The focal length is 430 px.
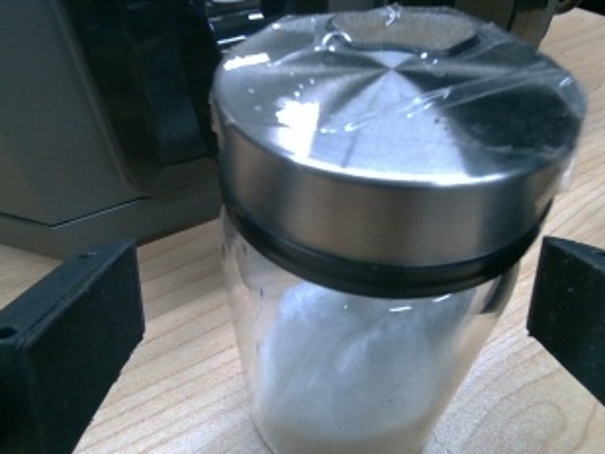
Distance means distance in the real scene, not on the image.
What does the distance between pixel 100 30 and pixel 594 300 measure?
148mm

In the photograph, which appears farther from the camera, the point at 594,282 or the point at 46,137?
the point at 46,137

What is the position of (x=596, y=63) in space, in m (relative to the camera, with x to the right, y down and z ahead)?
(0.242, -0.135, 0.357)

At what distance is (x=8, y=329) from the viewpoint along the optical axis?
0.059 metres

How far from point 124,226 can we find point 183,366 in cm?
7.0

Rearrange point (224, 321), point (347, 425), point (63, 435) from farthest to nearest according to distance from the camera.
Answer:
1. point (224, 321)
2. point (347, 425)
3. point (63, 435)

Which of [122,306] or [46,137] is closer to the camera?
[122,306]

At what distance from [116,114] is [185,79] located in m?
0.027

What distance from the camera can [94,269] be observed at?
0.250ft

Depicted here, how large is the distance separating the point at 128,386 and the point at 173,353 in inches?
0.75

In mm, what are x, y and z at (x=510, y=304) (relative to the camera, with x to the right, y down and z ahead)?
(86, 32, 178)

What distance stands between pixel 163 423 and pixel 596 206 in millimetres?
230

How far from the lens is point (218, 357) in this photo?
0.159m

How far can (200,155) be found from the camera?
0.577 ft

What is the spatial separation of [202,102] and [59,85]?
48 millimetres

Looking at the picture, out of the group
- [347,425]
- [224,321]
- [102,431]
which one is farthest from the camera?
[224,321]

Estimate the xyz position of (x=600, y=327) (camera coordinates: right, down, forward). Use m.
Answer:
(0.055, 0.019, 0.080)

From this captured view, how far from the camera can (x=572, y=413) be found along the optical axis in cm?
14.6

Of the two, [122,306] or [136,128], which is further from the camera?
[136,128]

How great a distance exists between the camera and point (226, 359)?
0.158 m

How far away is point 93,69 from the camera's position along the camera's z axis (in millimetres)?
136

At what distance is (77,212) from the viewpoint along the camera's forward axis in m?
0.170

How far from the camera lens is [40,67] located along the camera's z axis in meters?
0.132
